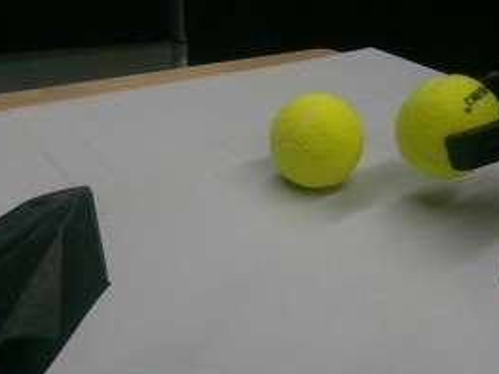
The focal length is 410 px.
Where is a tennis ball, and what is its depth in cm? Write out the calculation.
Position in the image: (317, 131)
Opposite edges: (316, 92), (316, 187)
Apparent size = 187 − 92 = 95 px
True size ≈ 6.3 cm
Depth = focal length × true size ÷ apparent size = 410 × 6.3 ÷ 95 = 27.2 cm
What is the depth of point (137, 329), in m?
0.191
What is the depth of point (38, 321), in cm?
6.5
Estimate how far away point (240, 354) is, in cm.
18.6
